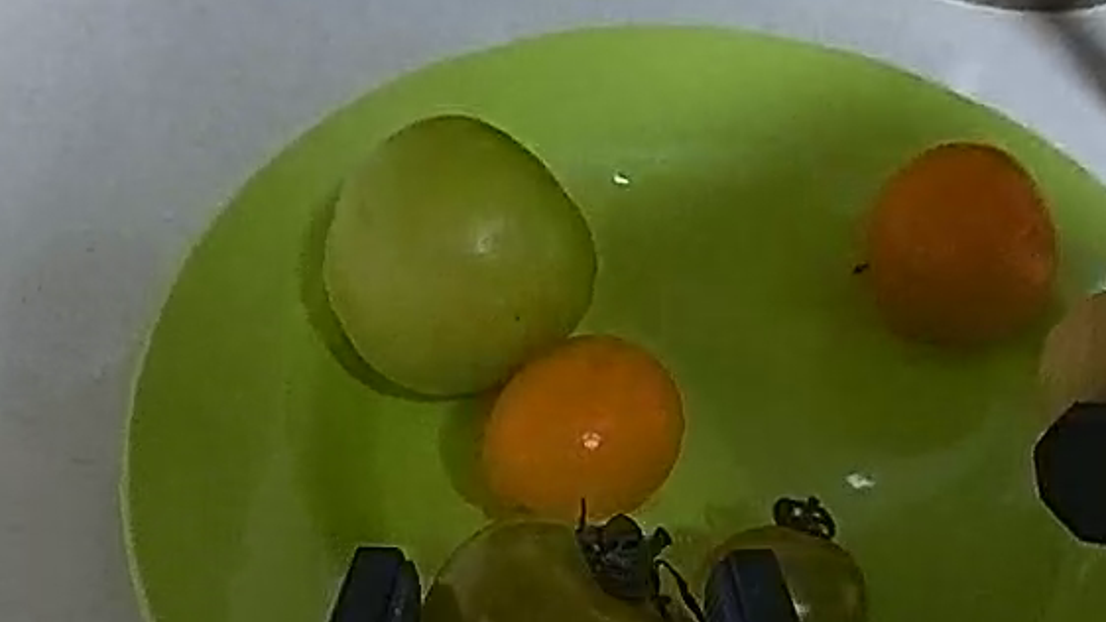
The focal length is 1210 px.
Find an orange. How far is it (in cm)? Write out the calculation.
Location: (579, 435)
Edge pixels: (483, 428), (681, 428)
Span in the image = 681 - 483 = 198 px
Real span ≈ 3.3 cm
Distance from the camera = focal length × real span / span in the image = 1210 × 3.3 / 198 = 20.2 cm
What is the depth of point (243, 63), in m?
0.307
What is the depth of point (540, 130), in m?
0.273
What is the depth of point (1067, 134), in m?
0.309
